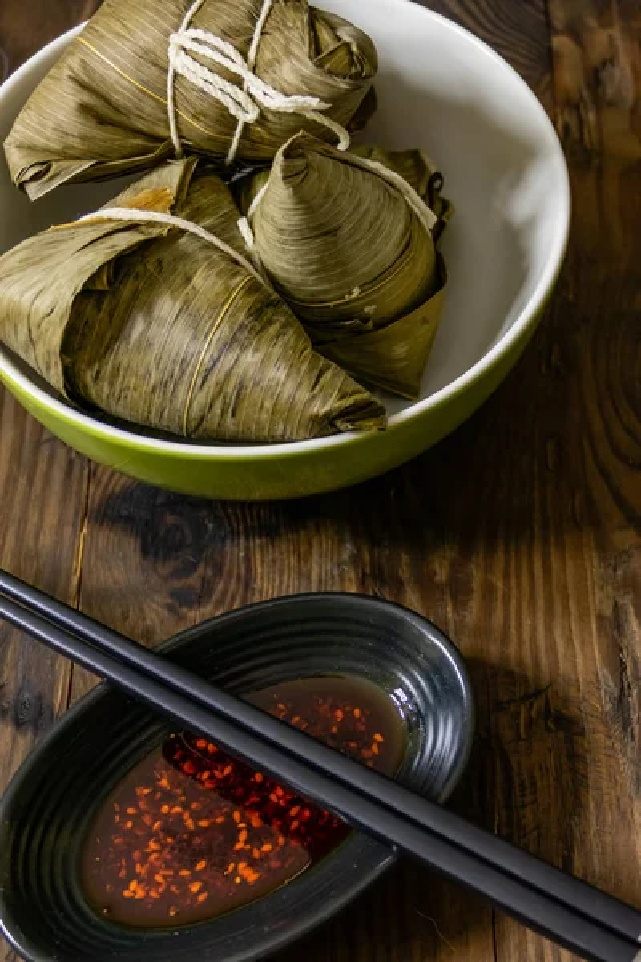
Question: Tell me if the bamboo leaf wrapped dumpling near (353, 255) would slide into a 7 cm opening without touching the sides. Reply YES or NO.
Answer: YES

Question: How far is the white cotton string near (172, 223) from me, looking through this camera?
Answer: It's roughly 51.6 cm from the lens.

Question: Work out how far the bamboo leaf wrapped dumpling near (353, 255) is from the camera's viewpoint.
Answer: 51.2 cm.

Question: Width of the white cotton string near (172, 223) please.
Answer: I'd estimate 0.3 cm.

